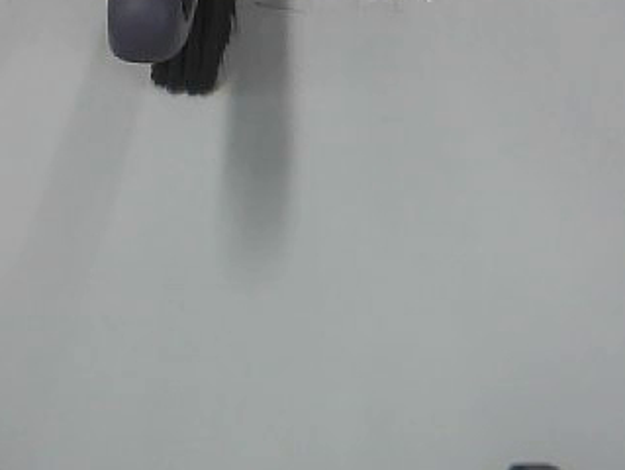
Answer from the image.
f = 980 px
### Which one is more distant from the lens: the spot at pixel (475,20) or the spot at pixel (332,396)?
the spot at pixel (475,20)

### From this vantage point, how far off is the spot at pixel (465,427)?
39.0 cm

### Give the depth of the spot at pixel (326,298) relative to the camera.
42.7 cm

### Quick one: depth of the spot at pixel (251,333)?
41.2 cm

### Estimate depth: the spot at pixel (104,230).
44.4 cm

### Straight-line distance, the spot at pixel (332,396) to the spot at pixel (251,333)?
4.5 cm

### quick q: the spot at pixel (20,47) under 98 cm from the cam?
yes

